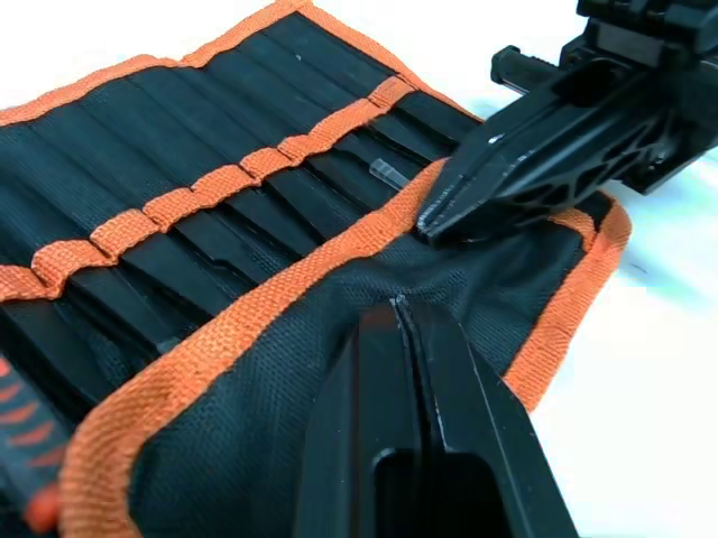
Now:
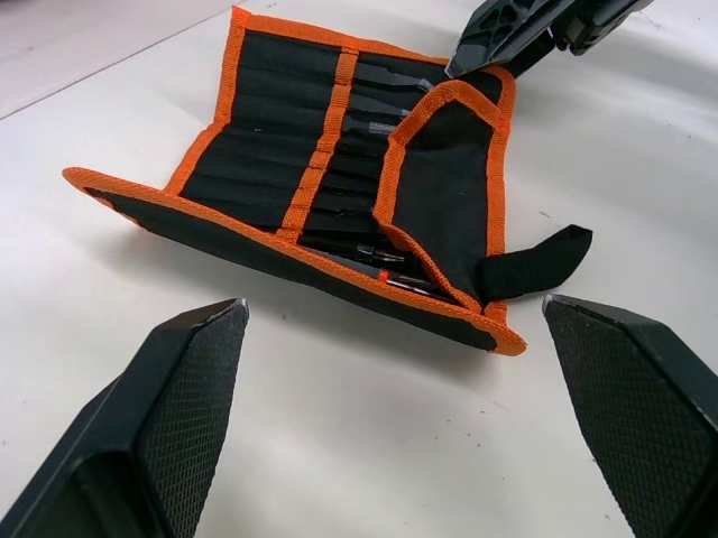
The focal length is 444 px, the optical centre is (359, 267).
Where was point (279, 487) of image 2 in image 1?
out of view
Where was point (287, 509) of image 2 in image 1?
out of view
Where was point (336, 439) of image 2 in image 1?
out of view
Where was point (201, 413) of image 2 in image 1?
on the gripper
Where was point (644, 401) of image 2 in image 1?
on the gripper
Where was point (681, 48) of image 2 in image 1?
out of view
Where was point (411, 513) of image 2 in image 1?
out of view
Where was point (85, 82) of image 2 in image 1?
out of view
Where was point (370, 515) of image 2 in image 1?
out of view
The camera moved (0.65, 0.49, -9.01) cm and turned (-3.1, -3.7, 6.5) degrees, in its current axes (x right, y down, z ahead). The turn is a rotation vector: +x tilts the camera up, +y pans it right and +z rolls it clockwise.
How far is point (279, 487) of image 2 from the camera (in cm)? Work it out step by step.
In image 1: out of view, so can't triangulate
Estimated depth ≈ 14.3 cm
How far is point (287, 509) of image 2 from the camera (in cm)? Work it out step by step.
In image 1: out of view, so can't triangulate
Estimated depth ≈ 13.9 cm
